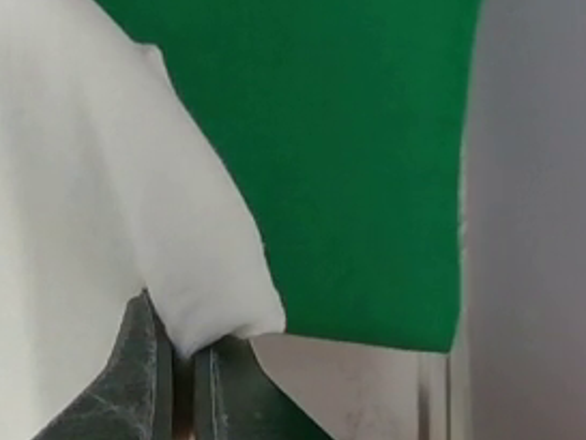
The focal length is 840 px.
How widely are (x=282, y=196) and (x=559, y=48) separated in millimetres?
178

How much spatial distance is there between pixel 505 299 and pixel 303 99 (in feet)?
0.590

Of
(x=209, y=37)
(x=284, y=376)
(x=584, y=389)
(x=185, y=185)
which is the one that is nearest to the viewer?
(x=185, y=185)

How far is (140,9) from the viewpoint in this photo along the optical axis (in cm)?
28.7

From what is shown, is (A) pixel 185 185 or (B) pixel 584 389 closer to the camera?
(A) pixel 185 185

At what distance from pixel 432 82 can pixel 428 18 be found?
26 mm

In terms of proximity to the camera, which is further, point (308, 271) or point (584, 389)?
point (584, 389)

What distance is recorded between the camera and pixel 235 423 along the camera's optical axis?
0.092 meters

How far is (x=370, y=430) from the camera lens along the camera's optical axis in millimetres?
386

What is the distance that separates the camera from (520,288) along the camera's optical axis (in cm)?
43.1

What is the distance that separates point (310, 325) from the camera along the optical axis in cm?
31.6

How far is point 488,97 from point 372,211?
14.8 centimetres

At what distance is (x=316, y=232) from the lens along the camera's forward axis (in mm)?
319

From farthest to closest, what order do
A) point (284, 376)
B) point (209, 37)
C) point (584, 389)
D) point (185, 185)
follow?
point (584, 389)
point (284, 376)
point (209, 37)
point (185, 185)

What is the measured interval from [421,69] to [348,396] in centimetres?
14.6

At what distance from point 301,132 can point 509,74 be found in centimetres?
16.4

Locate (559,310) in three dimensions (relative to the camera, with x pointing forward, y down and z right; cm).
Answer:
(41.1, 4.2, 12.4)

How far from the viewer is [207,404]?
98mm

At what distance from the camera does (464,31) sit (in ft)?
1.185

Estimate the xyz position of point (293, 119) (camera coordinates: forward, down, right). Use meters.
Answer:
(0.316, -0.038, -0.001)

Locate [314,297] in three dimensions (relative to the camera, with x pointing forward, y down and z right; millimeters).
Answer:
(317, 29, 7)

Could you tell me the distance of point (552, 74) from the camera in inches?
16.27
